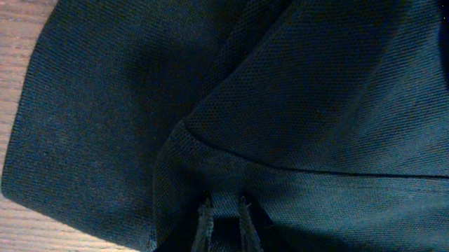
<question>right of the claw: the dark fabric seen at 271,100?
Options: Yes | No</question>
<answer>Yes</answer>
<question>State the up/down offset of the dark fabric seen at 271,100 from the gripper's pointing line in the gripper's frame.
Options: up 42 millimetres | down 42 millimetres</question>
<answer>up 42 millimetres</answer>
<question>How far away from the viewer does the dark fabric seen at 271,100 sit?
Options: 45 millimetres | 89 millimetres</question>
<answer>89 millimetres</answer>
